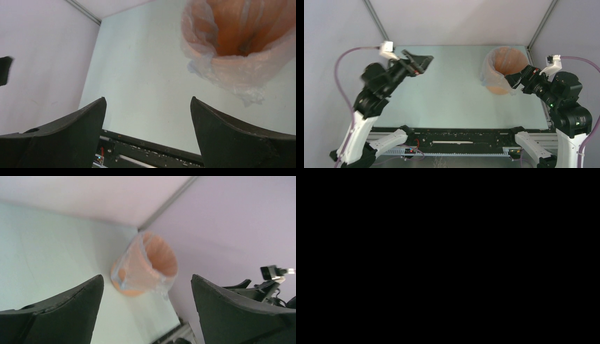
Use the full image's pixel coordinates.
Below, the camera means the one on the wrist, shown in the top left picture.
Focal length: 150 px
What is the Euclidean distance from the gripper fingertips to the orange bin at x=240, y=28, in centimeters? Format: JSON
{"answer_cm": 41.4}

